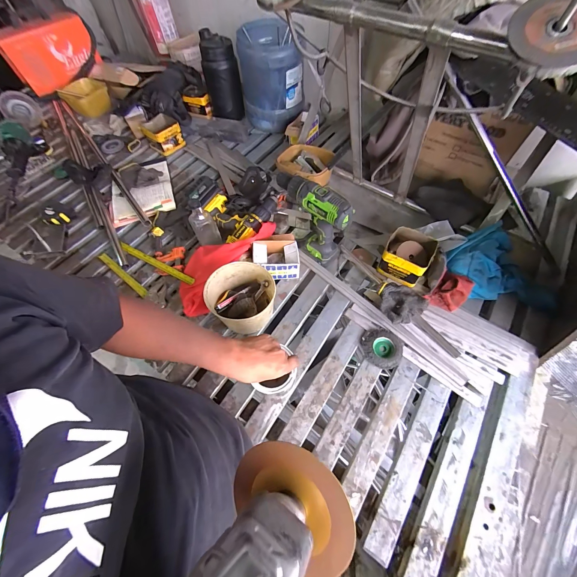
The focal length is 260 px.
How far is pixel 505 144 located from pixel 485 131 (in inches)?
2.65

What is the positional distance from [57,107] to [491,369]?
77.19 inches

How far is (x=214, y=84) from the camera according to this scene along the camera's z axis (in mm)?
1015

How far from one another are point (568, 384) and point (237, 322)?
1423 mm

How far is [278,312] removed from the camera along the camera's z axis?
0.72m

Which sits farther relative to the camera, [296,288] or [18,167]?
[18,167]

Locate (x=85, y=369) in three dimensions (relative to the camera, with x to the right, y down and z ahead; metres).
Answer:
(-0.184, 0.073, 0.237)

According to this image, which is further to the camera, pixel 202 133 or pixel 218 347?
pixel 202 133

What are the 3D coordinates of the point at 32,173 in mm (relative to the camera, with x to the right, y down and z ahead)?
(-997, -449, 1016)

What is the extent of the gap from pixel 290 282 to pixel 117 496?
1.955ft

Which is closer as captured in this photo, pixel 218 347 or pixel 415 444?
pixel 218 347

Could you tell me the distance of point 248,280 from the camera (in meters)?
0.71

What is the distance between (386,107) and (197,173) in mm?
689

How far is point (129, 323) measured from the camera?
419mm

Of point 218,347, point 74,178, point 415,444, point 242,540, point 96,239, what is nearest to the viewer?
point 242,540

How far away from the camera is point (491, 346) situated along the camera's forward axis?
0.64 meters

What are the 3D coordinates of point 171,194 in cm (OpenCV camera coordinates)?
(-41.0, -33.0, 91.5)

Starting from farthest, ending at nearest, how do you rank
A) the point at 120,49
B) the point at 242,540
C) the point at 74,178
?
the point at 120,49 → the point at 74,178 → the point at 242,540

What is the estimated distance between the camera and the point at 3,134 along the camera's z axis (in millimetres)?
960

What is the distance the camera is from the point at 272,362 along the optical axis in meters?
0.47

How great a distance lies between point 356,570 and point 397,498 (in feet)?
3.05

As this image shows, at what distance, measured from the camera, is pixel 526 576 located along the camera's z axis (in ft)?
2.91

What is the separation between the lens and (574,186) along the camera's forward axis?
2.823ft
